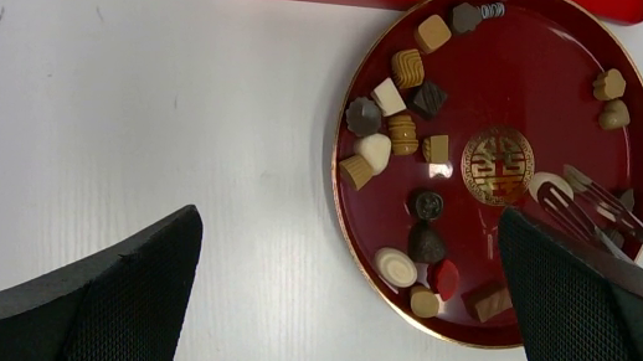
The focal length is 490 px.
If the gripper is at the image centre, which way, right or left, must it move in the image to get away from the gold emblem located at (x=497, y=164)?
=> left
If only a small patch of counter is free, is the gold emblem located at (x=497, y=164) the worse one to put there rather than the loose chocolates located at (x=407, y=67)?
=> yes
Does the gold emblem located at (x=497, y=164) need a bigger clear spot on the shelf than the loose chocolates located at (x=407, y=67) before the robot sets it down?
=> yes
